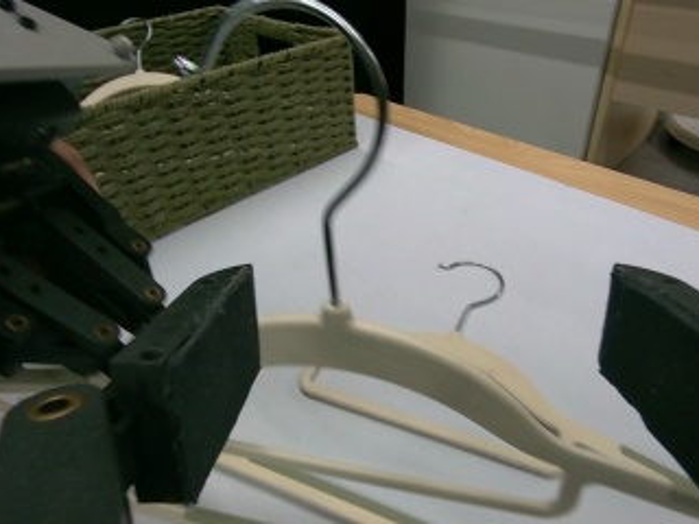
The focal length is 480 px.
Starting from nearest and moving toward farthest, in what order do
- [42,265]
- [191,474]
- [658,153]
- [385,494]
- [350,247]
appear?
1. [191,474]
2. [42,265]
3. [385,494]
4. [350,247]
5. [658,153]

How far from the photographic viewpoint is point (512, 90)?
58.49 inches

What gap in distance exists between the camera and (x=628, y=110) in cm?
146.8

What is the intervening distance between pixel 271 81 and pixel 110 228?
28.6cm

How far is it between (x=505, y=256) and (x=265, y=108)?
0.249m

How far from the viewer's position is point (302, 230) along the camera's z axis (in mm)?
410

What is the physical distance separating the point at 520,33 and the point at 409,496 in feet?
4.867

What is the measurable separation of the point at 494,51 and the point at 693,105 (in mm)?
589

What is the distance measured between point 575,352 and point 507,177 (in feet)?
0.723

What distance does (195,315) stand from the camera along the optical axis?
75mm

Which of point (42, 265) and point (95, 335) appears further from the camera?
point (42, 265)

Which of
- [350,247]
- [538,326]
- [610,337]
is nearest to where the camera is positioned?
[610,337]

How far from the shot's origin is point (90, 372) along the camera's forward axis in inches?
6.14

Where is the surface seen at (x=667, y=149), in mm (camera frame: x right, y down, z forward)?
(1185, -420, 1670)

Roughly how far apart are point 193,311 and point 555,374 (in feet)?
0.814

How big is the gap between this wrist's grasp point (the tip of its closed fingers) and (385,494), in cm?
15.5

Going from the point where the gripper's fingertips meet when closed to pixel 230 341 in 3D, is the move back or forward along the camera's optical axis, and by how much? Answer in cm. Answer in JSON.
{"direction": "back", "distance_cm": 2.9}

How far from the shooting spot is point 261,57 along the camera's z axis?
41.3cm

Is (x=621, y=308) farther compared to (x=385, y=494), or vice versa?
(x=385, y=494)

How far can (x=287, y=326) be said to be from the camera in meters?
0.186

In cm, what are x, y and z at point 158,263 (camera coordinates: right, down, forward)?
(-15.2, 0.1, 39.1)

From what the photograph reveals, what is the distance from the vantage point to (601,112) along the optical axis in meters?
1.345

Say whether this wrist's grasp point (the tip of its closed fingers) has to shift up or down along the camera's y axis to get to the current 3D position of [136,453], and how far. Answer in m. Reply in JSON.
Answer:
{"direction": "down", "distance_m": 0.017}

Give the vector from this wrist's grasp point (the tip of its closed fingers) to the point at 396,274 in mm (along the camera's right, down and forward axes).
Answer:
(18, 1, 243)

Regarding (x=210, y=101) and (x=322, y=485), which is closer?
(x=322, y=485)

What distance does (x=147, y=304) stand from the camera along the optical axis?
174 millimetres

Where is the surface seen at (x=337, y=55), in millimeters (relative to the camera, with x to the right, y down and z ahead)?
(-11, -201, 462)
